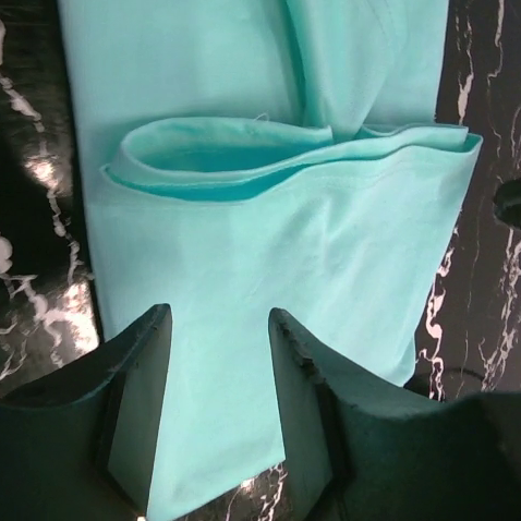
Q1. Distance from the jaw tips to the mint cloth at (270, 166) along the approach axis in cm?
A1. 6

Q2. what sideways move puts the gripper in line with the mint cloth at (270, 166) in cm?
A2. right by 2

